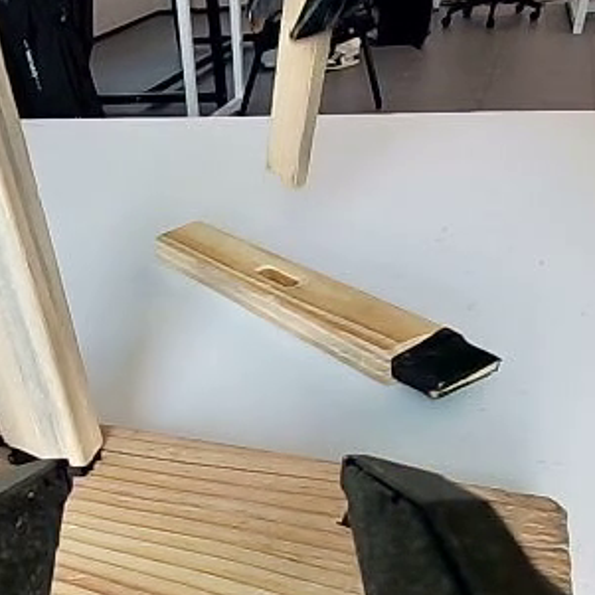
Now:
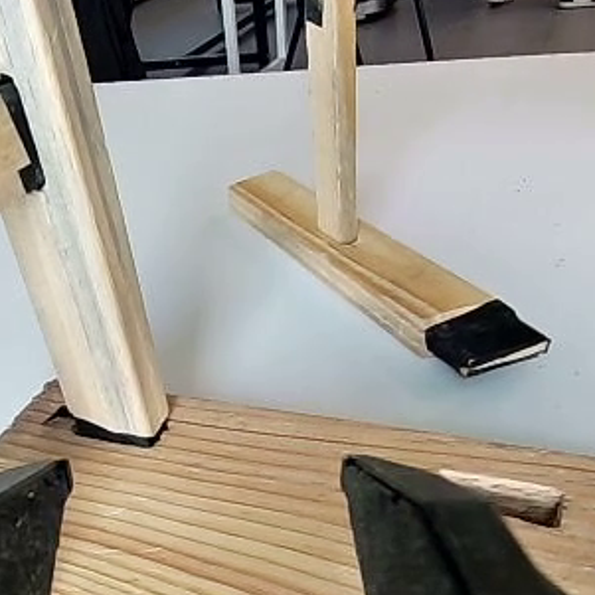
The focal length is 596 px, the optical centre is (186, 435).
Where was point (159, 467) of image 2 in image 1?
[90, 496]
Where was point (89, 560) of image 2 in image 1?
hidden
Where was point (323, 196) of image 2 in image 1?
[257, 243]
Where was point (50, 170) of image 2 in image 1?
out of view
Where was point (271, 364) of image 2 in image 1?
[205, 397]
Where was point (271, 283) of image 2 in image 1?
[209, 320]
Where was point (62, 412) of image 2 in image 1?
out of view
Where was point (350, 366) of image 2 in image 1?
[278, 400]
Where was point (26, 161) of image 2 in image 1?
out of view
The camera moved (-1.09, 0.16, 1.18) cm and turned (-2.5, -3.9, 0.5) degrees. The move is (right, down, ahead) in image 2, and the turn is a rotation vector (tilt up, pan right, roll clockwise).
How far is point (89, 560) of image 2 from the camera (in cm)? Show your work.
Match in image 1: hidden, so can't triangulate
Depth by eye ≈ 20.4 cm
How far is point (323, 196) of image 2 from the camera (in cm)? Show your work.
Match in image 1: (257, 243)
Lens distortion: small
Corrected for the turn = (257, 243) rotated by (2.5, 3.9, -0.5) degrees = (298, 211)
Disparity in x = 298 − 323 = -25 px
Pixels from centre = 298 − 186 = 112 px
Depth = (focal length × move right − pixels from centre × move ahead) / disparity = (596 × (-1.09) − 112 × 1.18) / (-25) = (-649.64 − 132.16) / (-25) = -781.8 / (-25) = 31.3 cm
